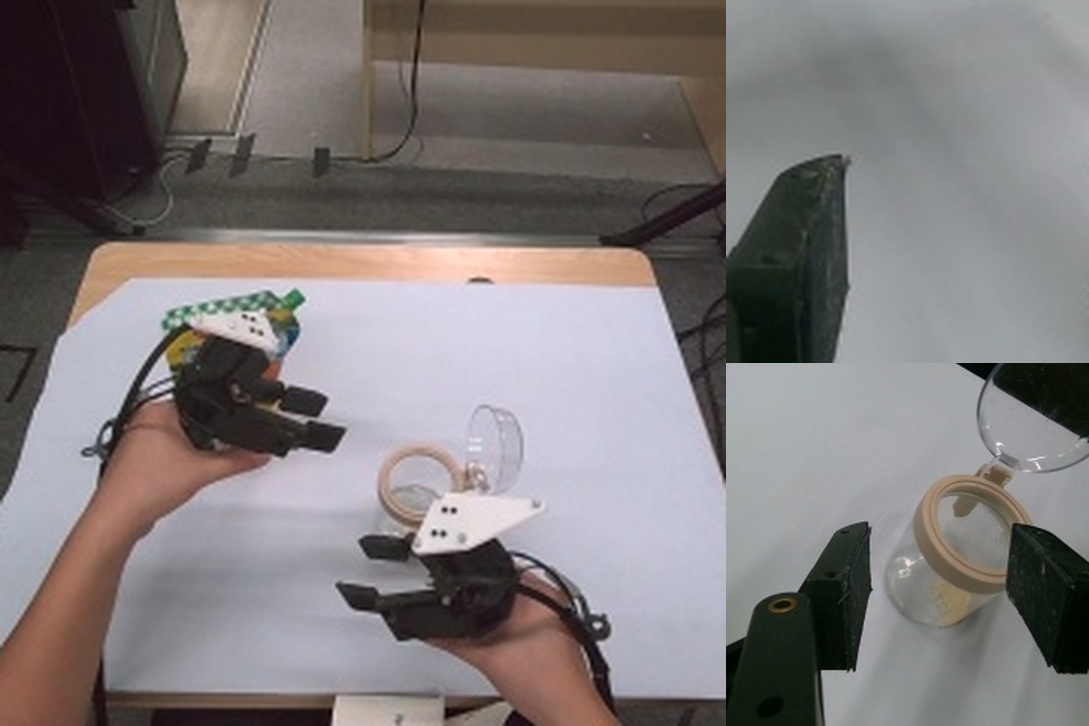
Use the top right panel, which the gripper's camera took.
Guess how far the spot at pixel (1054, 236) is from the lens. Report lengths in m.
0.23 meters
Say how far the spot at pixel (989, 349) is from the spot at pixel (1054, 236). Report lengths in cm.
5 centimeters
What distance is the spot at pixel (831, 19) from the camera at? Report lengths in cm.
34 centimeters
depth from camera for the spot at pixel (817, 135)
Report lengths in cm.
29 centimeters
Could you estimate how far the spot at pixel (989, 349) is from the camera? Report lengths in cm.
21 centimeters
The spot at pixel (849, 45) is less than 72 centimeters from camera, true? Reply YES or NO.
YES
